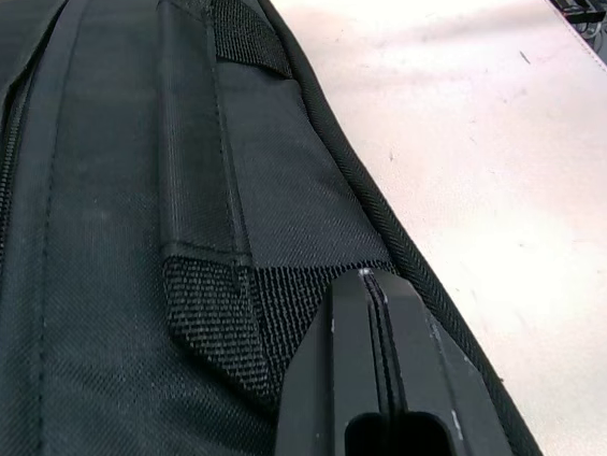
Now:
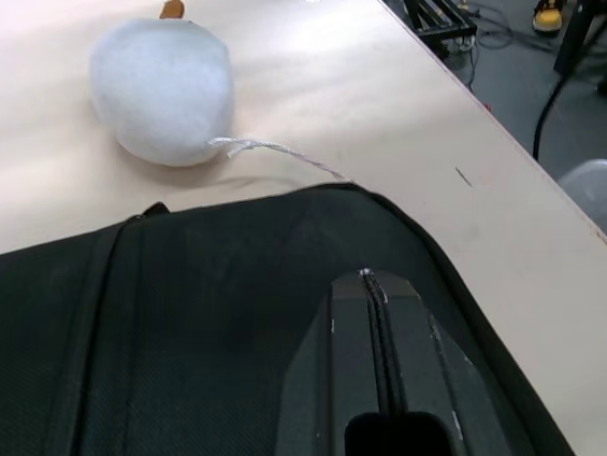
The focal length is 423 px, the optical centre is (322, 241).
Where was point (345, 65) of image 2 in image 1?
out of view
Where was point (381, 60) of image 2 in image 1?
out of view
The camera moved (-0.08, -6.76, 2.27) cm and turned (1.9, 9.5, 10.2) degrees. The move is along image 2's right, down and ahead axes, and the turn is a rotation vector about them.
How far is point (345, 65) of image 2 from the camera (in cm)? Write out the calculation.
In image 1: out of view, so can't triangulate
Depth ≈ 25.9 cm
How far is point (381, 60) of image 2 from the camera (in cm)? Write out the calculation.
In image 1: out of view, so can't triangulate
Depth ≈ 26.2 cm
